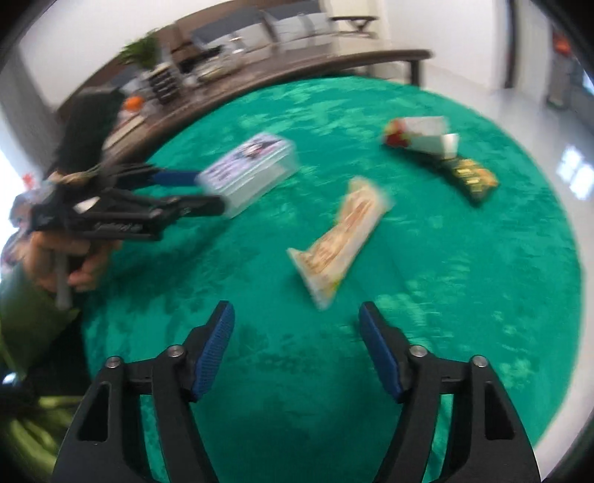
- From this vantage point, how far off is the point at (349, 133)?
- ~24.6 cm
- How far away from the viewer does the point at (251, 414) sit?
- ~11.1 cm
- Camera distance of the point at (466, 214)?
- ~15.4 cm
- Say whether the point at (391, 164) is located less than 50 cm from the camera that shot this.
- Yes
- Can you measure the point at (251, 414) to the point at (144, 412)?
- ~9.8 cm
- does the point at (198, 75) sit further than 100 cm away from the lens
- No
